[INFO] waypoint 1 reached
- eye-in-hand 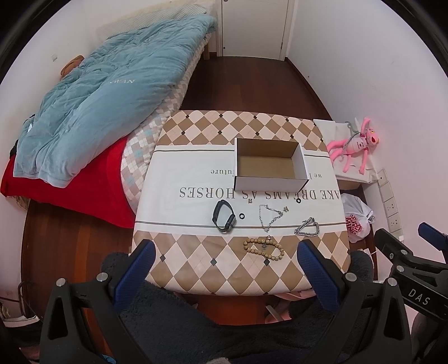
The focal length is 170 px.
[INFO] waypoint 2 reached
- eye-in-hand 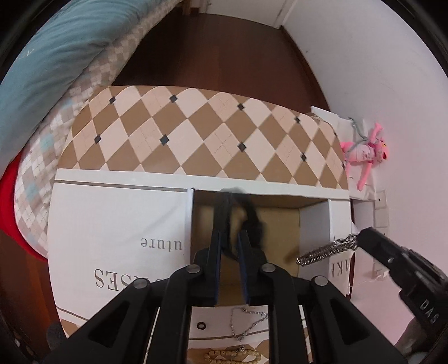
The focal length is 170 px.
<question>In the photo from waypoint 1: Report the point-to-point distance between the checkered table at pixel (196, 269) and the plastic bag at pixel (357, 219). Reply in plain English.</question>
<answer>Straight-line distance, the checkered table at pixel (196, 269) to the plastic bag at pixel (357, 219): 793mm.</answer>
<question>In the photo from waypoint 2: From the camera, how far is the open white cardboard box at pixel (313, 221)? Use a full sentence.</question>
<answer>The distance from the camera to the open white cardboard box at pixel (313, 221) is 222mm.</answer>
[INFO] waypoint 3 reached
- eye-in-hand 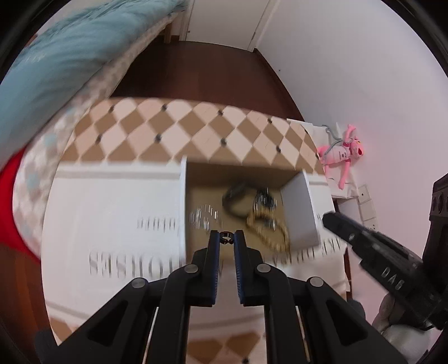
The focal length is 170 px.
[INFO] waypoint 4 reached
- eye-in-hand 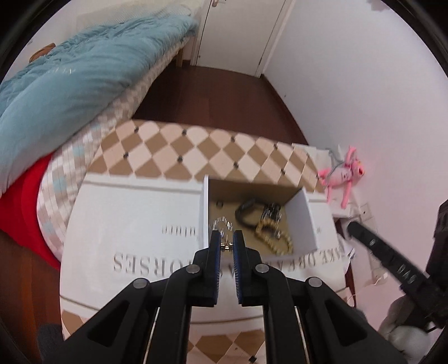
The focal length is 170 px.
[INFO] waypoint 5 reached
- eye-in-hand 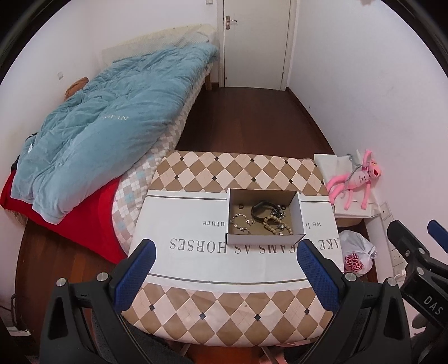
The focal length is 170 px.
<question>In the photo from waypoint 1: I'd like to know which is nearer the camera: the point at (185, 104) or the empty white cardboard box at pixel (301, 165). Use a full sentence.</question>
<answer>Looking at the point at (185, 104) and the empty white cardboard box at pixel (301, 165), the camera sits closer to the empty white cardboard box at pixel (301, 165).</answer>
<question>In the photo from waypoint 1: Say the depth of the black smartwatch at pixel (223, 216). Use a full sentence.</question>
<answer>From where the picture was taken, the black smartwatch at pixel (223, 216) is about 410mm away.</answer>
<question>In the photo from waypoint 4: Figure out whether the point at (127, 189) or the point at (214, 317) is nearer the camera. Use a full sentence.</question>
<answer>In the comparison between the point at (214, 317) and the point at (127, 189), the closer to the camera is the point at (214, 317).</answer>
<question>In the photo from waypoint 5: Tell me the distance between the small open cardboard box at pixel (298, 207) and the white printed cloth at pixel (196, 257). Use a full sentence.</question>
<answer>Measured in 3D, the distance from the small open cardboard box at pixel (298, 207) to the white printed cloth at pixel (196, 257) is 274mm.</answer>
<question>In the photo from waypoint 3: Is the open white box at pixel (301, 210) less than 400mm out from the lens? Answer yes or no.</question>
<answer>Yes.</answer>
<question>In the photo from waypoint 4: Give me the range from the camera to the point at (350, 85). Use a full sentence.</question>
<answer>The distance from the camera to the point at (350, 85) is 686mm.</answer>
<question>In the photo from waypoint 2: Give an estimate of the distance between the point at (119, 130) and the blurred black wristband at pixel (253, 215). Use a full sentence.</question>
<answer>The distance separating the point at (119, 130) and the blurred black wristband at pixel (253, 215) is roughly 251mm.</answer>
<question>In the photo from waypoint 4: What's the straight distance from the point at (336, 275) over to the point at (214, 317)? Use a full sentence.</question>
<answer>The actual distance between the point at (336, 275) and the point at (214, 317) is close to 273mm.</answer>
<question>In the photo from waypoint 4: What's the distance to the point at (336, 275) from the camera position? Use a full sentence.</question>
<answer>The point at (336, 275) appears at a camera distance of 288mm.</answer>
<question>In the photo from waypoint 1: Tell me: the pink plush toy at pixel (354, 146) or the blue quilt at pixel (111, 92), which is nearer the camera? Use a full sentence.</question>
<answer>When the pink plush toy at pixel (354, 146) and the blue quilt at pixel (111, 92) are compared by distance to the camera, the closer is the blue quilt.</answer>
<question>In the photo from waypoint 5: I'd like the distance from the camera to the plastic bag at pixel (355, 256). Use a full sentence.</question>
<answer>The distance between the lens and the plastic bag at pixel (355, 256) is 606mm.</answer>
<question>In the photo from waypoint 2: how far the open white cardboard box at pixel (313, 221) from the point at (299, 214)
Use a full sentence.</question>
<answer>Between the open white cardboard box at pixel (313, 221) and the point at (299, 214), the distance is 38mm.</answer>
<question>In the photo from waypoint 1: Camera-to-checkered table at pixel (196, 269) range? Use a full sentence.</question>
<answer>The depth of the checkered table at pixel (196, 269) is 354mm.</answer>
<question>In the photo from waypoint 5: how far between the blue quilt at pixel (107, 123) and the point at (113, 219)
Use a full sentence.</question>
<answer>The actual distance between the blue quilt at pixel (107, 123) and the point at (113, 219) is close to 308mm.</answer>
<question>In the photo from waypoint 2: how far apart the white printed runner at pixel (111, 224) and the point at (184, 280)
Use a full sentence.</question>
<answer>distance from the white printed runner at pixel (111, 224) to the point at (184, 280) is roughly 188mm</answer>
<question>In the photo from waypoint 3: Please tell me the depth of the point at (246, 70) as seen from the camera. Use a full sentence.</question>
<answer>The z-distance from the camera to the point at (246, 70) is 1356mm.</answer>
